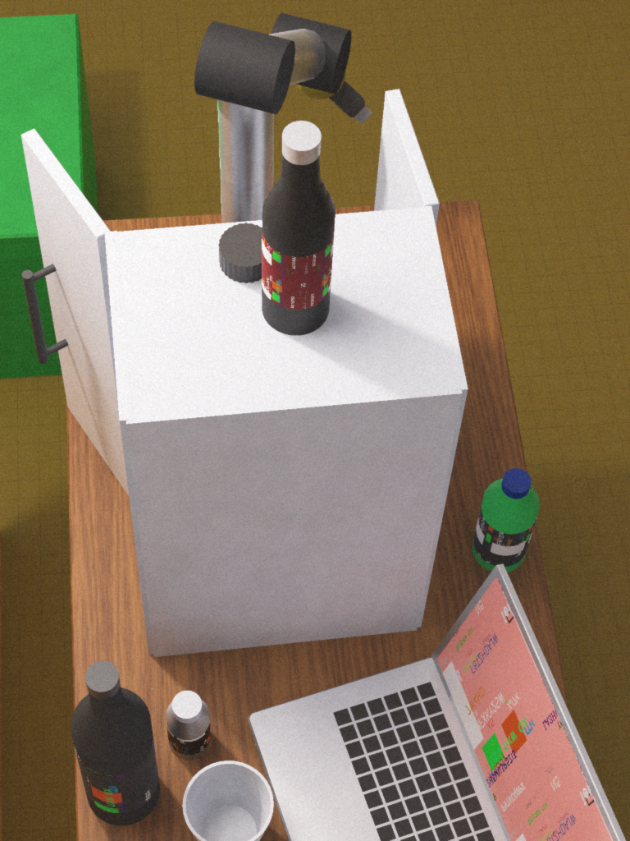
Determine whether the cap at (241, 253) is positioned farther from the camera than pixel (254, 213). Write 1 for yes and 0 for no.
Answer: 0
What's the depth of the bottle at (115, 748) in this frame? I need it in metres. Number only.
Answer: 1.64
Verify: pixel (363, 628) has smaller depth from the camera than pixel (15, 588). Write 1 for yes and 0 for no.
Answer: 1
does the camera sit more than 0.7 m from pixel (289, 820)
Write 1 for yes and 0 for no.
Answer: 1
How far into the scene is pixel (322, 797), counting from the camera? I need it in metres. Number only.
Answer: 1.81
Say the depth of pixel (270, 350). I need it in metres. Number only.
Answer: 1.53
